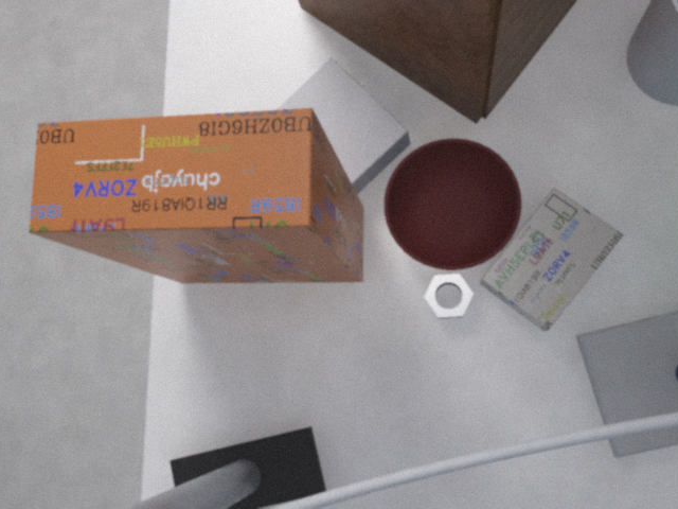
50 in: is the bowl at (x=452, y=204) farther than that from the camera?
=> no
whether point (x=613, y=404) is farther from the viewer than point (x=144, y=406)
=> no
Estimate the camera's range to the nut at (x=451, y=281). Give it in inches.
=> ~21.2 in
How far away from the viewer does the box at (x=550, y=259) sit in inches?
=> ~20.5 in
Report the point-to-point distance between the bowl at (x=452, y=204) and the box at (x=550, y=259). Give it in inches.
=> ~3.5 in
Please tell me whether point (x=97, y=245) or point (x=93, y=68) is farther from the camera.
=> point (x=93, y=68)
